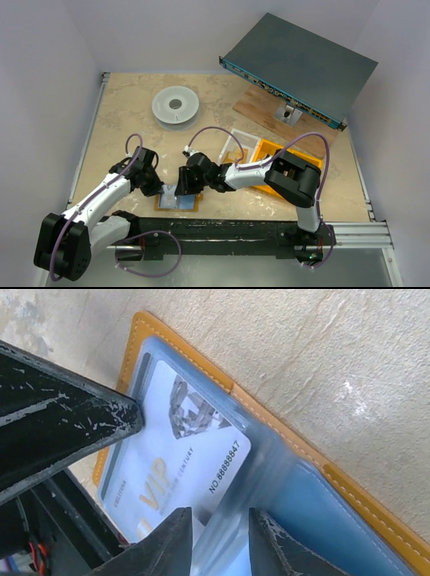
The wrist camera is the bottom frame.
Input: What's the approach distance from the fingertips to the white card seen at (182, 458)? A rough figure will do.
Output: 1in
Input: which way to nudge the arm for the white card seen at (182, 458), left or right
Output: Left
